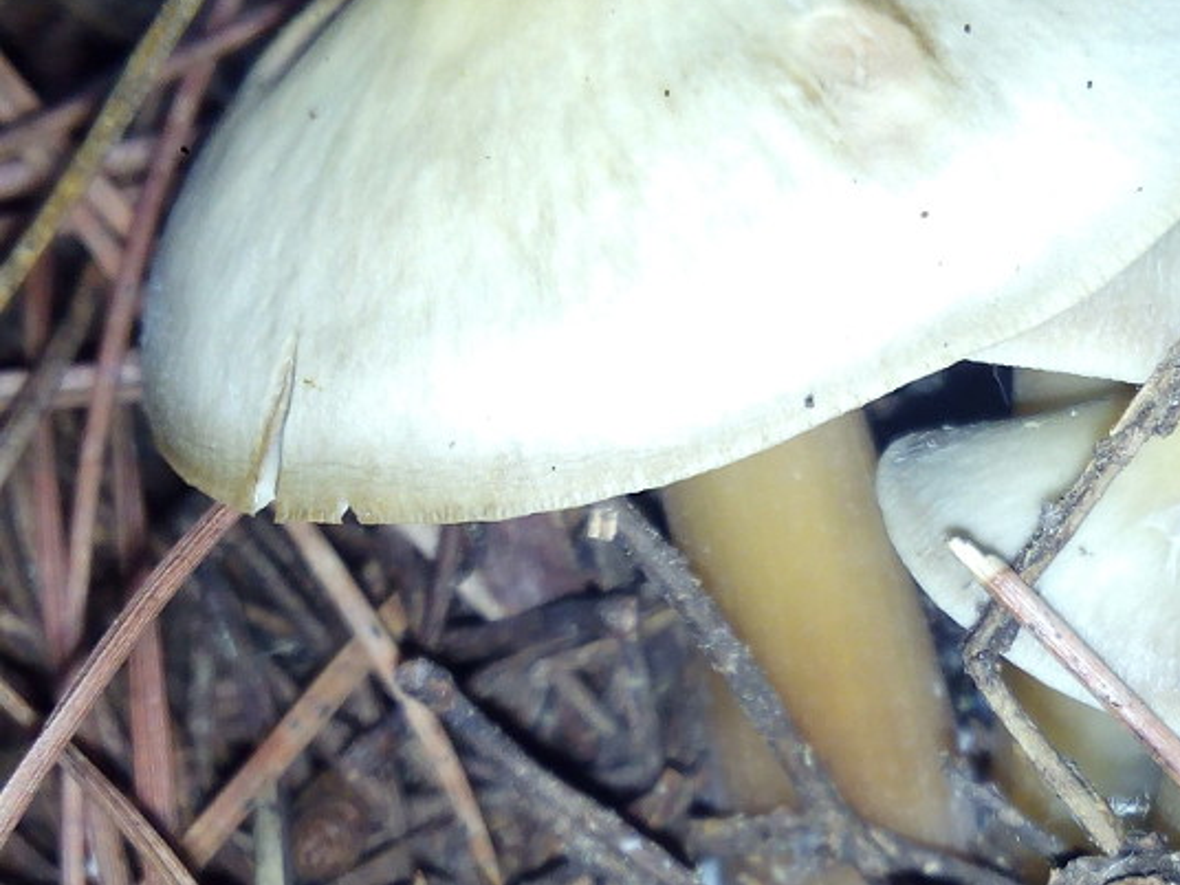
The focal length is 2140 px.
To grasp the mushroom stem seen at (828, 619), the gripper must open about 0.9 centimetres.
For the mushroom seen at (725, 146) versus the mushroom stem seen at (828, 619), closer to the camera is the mushroom.
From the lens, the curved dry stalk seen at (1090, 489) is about 10.0 centimetres away.
